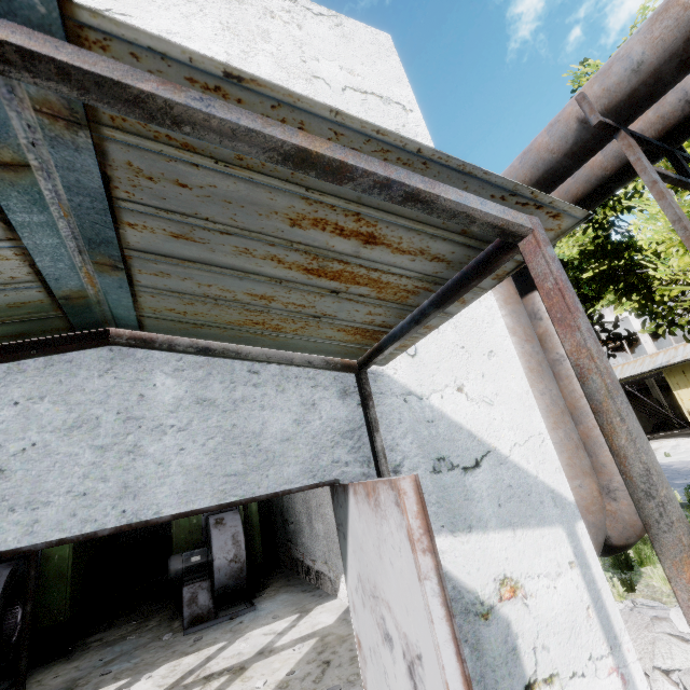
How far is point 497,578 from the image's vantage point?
2281 mm

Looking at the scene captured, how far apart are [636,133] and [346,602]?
8036 mm

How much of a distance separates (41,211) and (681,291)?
9828mm

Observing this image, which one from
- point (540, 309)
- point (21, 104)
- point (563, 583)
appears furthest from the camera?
point (540, 309)

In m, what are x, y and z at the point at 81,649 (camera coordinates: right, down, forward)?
(-5.38, 6.22, 7.05)

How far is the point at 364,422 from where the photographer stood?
2361 mm

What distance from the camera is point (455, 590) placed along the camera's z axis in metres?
2.14

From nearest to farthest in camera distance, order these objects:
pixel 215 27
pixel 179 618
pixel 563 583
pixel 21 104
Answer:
pixel 21 104
pixel 563 583
pixel 215 27
pixel 179 618

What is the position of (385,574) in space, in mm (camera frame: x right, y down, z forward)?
(148, 839, 1264)

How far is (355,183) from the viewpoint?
978 millimetres

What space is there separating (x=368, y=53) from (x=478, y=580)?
580 cm

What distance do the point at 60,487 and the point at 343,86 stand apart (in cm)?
450

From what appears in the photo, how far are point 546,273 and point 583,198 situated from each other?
13.8 feet

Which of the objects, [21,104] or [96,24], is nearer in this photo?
[96,24]

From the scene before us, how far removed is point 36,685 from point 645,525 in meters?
9.31

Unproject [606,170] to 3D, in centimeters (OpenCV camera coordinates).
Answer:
(303, -202, 400)

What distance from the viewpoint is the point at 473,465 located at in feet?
8.42

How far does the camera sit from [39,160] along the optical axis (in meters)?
0.97

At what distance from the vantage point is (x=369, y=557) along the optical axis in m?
1.44

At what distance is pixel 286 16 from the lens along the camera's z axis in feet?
13.3

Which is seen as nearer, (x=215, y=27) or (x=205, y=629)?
(x=215, y=27)

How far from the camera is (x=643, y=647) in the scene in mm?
2980

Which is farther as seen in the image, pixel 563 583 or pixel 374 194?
pixel 563 583
